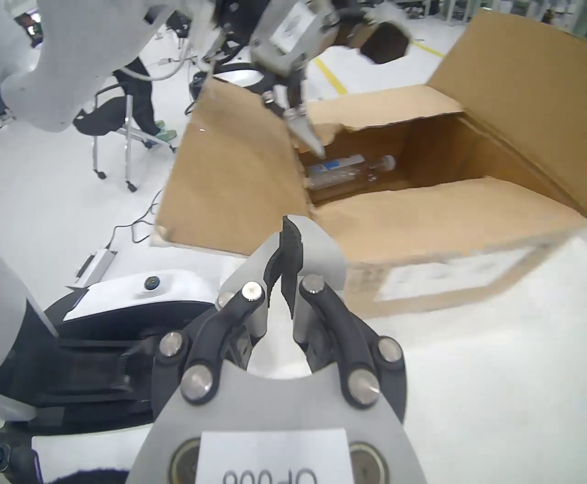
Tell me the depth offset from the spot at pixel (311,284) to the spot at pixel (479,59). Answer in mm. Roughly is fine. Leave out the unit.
172
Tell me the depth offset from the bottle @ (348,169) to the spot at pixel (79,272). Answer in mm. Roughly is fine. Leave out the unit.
698
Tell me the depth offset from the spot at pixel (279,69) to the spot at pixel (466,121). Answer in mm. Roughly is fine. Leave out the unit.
103
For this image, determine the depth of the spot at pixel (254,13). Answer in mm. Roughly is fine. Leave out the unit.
159
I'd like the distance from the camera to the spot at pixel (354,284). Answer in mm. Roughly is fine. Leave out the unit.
194
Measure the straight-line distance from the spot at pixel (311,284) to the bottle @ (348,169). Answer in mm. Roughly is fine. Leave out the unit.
355
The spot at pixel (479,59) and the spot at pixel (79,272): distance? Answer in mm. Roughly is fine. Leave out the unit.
1624
